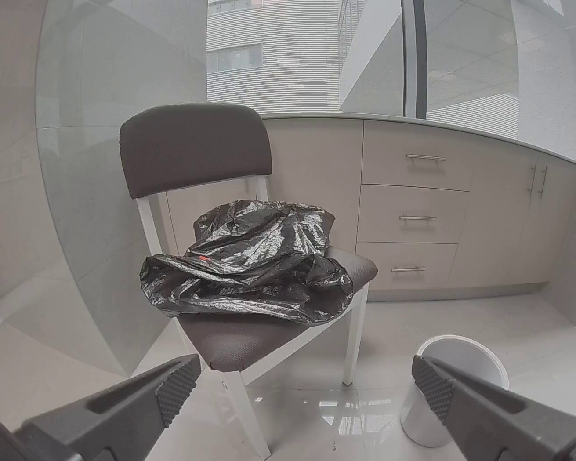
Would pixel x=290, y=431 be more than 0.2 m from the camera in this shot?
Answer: Yes
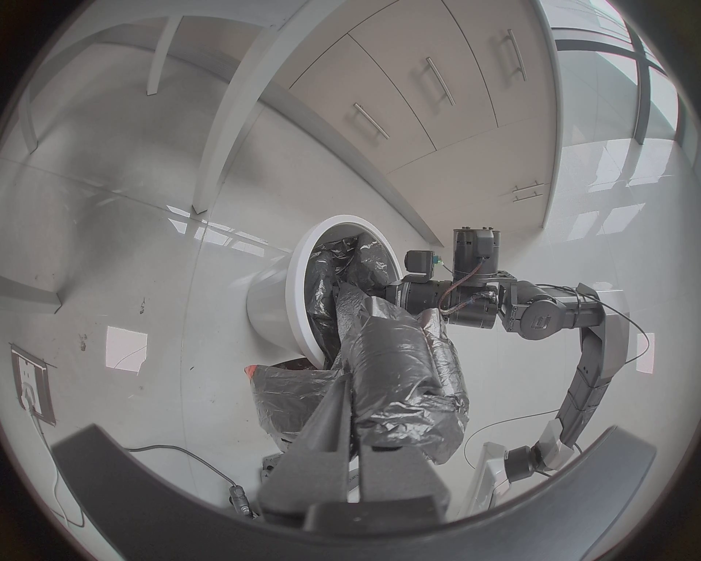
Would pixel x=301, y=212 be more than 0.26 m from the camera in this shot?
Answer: Yes
